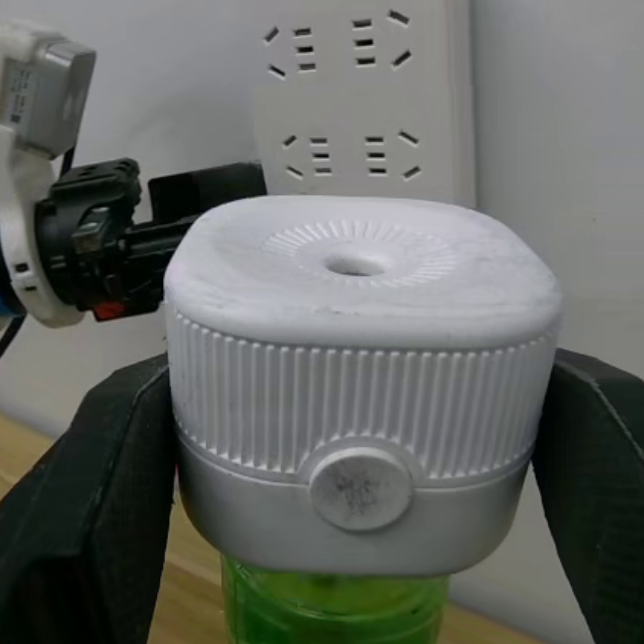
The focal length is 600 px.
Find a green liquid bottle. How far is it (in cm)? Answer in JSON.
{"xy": [334, 620], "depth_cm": 9.1}
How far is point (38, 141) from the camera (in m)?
0.211
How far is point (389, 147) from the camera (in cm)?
22.6
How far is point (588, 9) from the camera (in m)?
0.201
